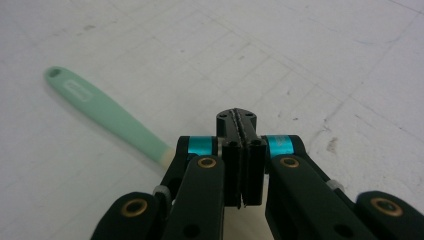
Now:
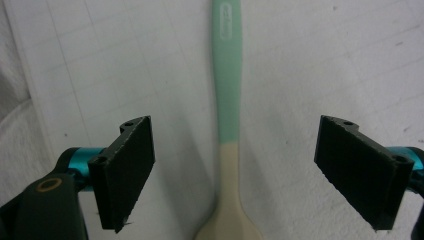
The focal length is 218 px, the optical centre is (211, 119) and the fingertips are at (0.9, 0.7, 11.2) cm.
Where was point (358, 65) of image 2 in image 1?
[217, 82]
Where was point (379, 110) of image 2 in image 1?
[250, 108]
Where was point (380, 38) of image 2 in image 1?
[226, 58]
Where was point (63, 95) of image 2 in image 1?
out of view
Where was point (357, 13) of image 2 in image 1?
[201, 49]
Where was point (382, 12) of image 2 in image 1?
[219, 43]
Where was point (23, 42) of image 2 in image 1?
out of view
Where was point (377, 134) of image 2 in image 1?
[258, 126]
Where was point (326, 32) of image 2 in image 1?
[181, 68]
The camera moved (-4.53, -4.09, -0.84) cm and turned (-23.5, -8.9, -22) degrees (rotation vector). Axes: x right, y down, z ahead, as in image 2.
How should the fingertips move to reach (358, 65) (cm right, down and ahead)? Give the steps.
Same point in image 1: (217, 82)
Lens distortion: small
With the camera's turn undone = (217, 82) rotated by (23.5, 8.9, 22) degrees = (291, -9)
Parallax in y = -9 − 65 = -74 px
Pixels from centre = -9 − 119 = -128 px
Depth = (focal length × move down − pixels from centre × move ahead) / parallax = (218 × (-4.09) − (-128) × (-0.84)) / (-74) = (-891.62 − 107.52) / (-74) = -999.14 / (-74) = 13.5 cm
Right of the camera = (x − centre x) × depth / focal length = (358 − 211) × 13.5 / 218 = 9.1 cm
Down from the camera = (y − centre y) × depth / focal length = (65 − 119) × 13.5 / 218 = -3.3 cm
Offset = (right, down, depth) − fingertips = (9.1, -3.3, 13.5) − (0.9, 0.7, 11.2) = (8.2, -4.0, 2.3) cm
Would the fingertips close on that exact spot? no
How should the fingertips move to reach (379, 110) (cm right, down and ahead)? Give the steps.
Same point in image 1: (250, 108)
Lens distortion: small
With the camera's turn undone = (250, 108) rotated by (23.5, 8.9, 22) degrees = (312, 36)
Parallax in y = 36 − 110 = -74 px
Pixels from centre = 36 − 119 = -83 px
Depth = (focal length × move down − pixels from centre × move ahead) / parallax = (218 × (-4.09) − (-83) × (-0.84)) / (-74) = (-891.62 − 69.72) / (-74) = -961.34 / (-74) = 13.0 cm
Right of the camera = (x − centre x) × depth / focal length = (379 − 211) × 13.0 / 218 = 10.0 cm
Down from the camera = (y − centre y) × depth / focal length = (110 − 119) × 13.0 / 218 = -0.5 cm
Offset = (right, down, depth) − fingertips = (10.0, -0.5, 13.0) − (0.9, 0.7, 11.2) = (9.1, -1.2, 1.8) cm
Would the fingertips close on that exact spot? no
